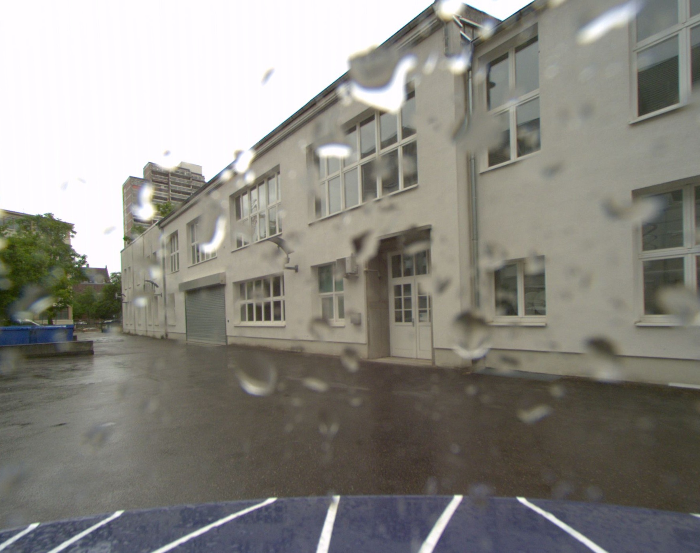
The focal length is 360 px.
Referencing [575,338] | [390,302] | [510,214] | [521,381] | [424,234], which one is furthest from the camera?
[390,302]

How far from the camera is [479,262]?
8748mm

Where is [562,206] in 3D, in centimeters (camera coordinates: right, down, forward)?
(423, -135, 756)

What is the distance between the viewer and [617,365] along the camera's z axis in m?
6.68

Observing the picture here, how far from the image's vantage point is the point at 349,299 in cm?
1129

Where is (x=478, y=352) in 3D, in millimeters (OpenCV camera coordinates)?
(3039, 1818, 8520)

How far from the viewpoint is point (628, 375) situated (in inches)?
257

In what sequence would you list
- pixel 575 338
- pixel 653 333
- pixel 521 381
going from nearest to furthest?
pixel 653 333, pixel 575 338, pixel 521 381

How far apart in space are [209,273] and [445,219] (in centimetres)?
1512

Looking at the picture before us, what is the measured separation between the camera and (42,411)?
6288mm

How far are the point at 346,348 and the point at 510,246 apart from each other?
18.5ft

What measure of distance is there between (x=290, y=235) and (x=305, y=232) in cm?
95

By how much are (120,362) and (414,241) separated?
451 inches

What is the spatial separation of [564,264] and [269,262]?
10.8 m

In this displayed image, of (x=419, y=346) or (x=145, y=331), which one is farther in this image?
(x=145, y=331)

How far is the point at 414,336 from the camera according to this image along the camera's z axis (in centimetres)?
1040

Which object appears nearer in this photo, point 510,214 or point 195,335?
point 510,214

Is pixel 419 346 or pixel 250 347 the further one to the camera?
pixel 250 347

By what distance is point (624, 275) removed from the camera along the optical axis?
21.9 feet

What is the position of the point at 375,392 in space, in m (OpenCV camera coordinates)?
(0.53, 2.37, 7.17)

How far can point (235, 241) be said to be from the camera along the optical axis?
1805 cm

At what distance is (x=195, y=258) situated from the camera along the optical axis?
76.5ft

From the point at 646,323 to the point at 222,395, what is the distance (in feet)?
27.0
